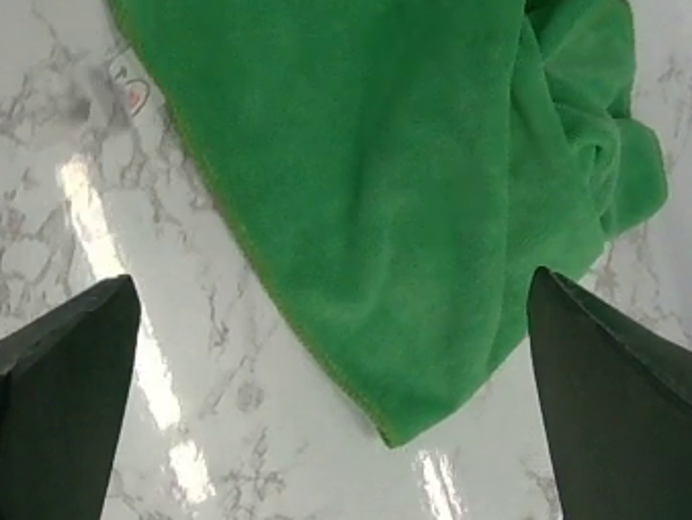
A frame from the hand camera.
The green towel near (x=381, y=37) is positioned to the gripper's right.
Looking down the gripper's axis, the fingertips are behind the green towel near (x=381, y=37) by 18.7 centimetres.
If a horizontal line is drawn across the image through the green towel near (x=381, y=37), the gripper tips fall below it.
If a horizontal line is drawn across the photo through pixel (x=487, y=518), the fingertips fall above it.
